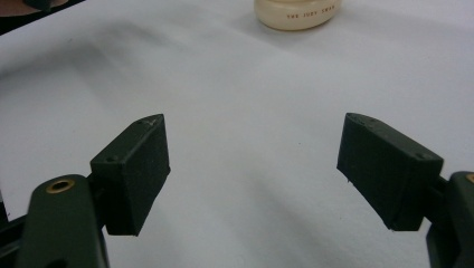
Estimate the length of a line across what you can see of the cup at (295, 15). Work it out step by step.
Physical size ≈ 8.7 cm
Edges: (256, 15), (333, 15)
Size in pixels = 333 − 256 = 77 px
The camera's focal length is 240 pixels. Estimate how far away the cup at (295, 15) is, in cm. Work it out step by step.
Depth = focal length × physical size ÷ size in pixels = 240 × 8.7 ÷ 77 = 27.1 cm
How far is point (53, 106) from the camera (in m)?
0.264
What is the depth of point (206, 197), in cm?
16.4
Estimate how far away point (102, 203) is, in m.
0.071
